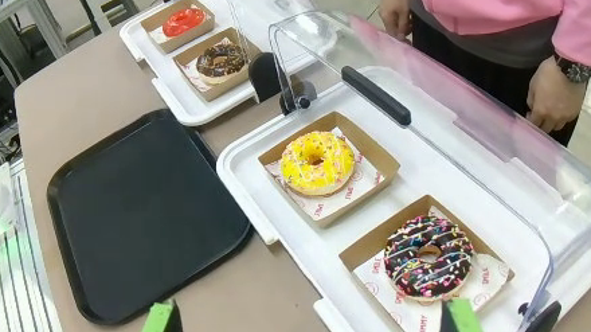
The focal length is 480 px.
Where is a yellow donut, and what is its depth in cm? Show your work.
Position in the image: (316, 166)
Edges: (281, 163), (353, 163)
Size in the image = 353 − 281 = 72 px
Physical size ≈ 9.2 cm
Distance = focal length × physical size ÷ size in the image = 480 × 9.2 ÷ 72 = 61.3 cm
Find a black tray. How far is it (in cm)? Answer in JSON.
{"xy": [147, 218], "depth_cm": 65.7}
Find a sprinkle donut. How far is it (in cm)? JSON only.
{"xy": [430, 252], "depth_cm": 47.7}
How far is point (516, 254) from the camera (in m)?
0.484
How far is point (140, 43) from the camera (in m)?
0.983
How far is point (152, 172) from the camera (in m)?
0.716
